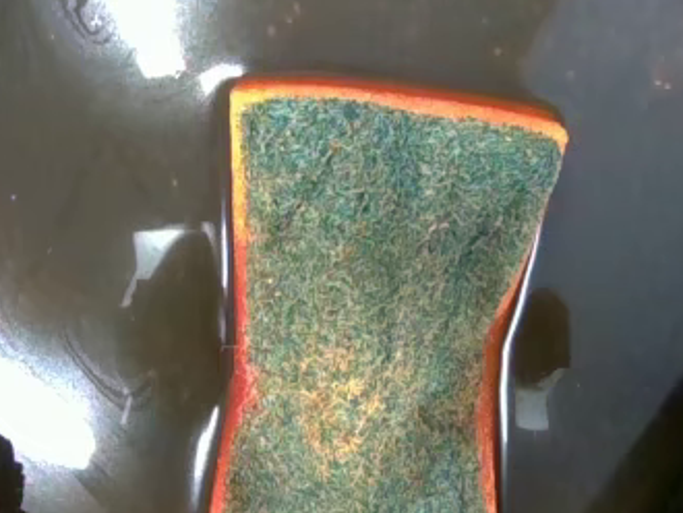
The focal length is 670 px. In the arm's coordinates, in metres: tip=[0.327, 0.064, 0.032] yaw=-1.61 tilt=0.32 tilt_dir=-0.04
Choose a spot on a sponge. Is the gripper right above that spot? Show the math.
Sponge: pixel (394, 178)
Going straight down, the gripper lands at: (347, 402)
Error right in the image ≈ 0.007 m
Error up in the image ≈ 0.039 m
Image right, in the arm's axes = (cos(yaw), sin(yaw)) = (cos(-1.61), sin(-1.61)) = (-0.039, -0.999)
Image up, in the arm's axes = (-sin(yaw), cos(yaw)) = (0.999, -0.039)
Move = error right · image right + error up · image up = 0.007 · (-0.039, -0.999) + 0.039 · (0.999, -0.039) = (0.039, -0.009) m
New position = tip + move = (0.327, 0.064) + (0.039, -0.009) = (0.366, 0.055) m
Distance to move = √(0.039² + (-0.009)²) = 0.040 m
Lined up (within 0.02 m)? 0.040 ≥ 0.02, so no
